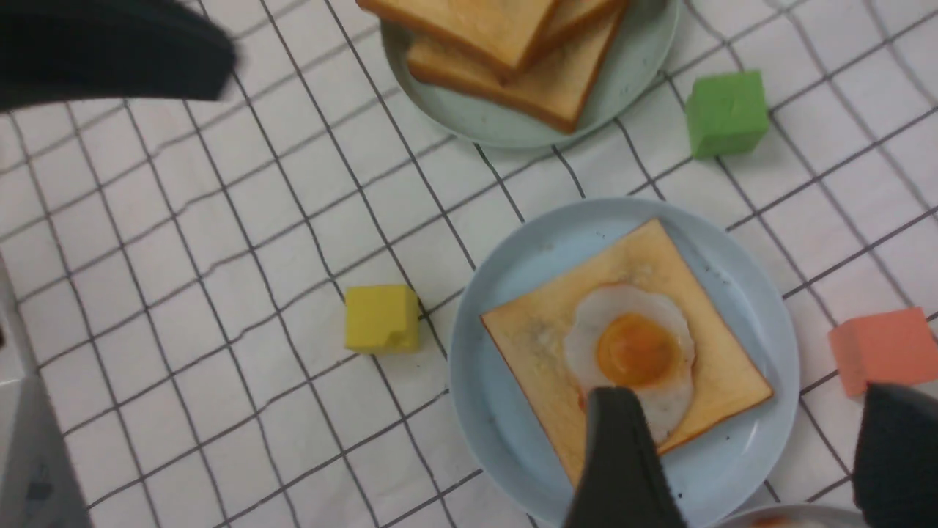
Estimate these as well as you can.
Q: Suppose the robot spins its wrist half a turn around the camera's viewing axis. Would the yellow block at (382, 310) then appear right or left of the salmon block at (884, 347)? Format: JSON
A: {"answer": "right"}
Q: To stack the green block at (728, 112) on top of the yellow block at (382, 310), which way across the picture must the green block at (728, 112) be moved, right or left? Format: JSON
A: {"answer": "left"}
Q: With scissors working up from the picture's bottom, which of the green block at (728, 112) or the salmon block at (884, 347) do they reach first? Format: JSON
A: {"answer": "the salmon block"}
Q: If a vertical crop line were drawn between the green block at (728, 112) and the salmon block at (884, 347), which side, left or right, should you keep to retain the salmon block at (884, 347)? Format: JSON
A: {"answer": "right"}
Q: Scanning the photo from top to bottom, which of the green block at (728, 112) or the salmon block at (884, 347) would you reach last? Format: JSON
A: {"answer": "the salmon block"}
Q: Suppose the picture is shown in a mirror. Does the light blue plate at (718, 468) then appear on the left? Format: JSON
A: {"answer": "yes"}
